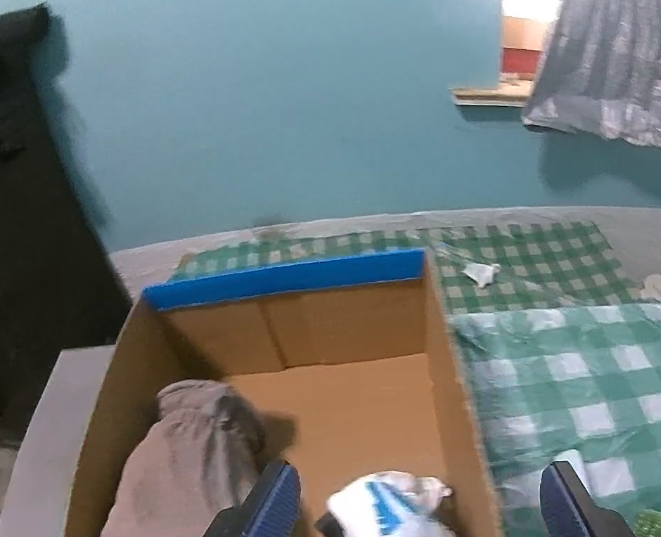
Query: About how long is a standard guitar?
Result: About one metre
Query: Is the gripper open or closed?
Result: The gripper is open.
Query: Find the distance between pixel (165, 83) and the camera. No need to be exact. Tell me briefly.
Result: The z-distance from the camera to pixel (165, 83) is 90 cm.
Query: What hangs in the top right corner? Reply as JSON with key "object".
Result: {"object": "grey curtain"}
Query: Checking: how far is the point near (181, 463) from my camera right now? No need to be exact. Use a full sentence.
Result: The distance between the lens and the point near (181, 463) is 24 cm.
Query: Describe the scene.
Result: An open cardboard box sits in front of a blue wall, with a bundle of grey-brown fabric and a crumpled white and blue item inside. Green and white checked coverings lie beside and behind it, and a grey curtain hangs at the upper right. Two dark gripper fingers show at the bottom edge.
